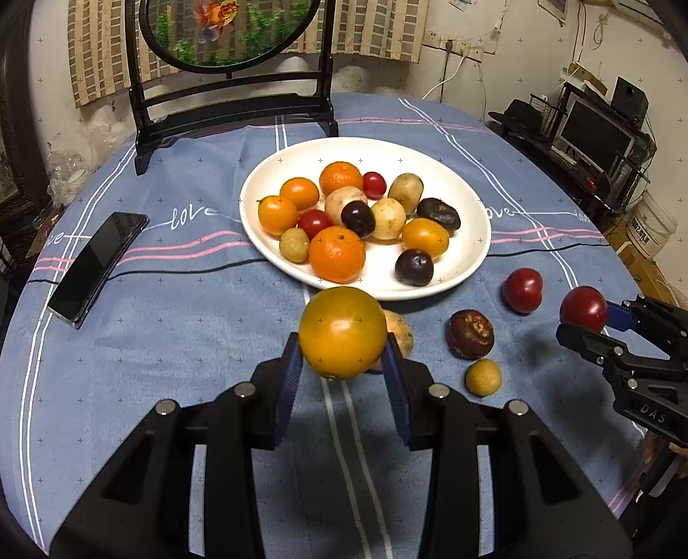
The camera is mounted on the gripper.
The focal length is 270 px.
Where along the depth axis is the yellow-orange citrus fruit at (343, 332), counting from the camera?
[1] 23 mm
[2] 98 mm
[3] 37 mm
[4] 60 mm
2
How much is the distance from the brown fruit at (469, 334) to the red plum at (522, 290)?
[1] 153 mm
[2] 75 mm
2
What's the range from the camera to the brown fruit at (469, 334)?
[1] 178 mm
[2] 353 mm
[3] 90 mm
1
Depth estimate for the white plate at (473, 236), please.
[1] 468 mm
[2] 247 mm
2
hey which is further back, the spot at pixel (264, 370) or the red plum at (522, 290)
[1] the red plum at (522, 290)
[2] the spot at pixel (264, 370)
1
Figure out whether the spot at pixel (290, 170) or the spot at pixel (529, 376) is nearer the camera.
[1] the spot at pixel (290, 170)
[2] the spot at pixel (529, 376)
2
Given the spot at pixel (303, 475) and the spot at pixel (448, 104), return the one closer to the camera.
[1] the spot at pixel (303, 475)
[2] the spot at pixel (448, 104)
1
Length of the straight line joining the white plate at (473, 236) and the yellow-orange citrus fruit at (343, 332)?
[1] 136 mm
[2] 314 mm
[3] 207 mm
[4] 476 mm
3
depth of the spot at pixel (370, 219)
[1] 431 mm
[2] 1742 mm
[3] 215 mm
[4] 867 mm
3
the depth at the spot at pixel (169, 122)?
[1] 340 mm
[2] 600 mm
1
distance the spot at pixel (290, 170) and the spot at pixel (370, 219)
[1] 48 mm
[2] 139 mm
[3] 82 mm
2
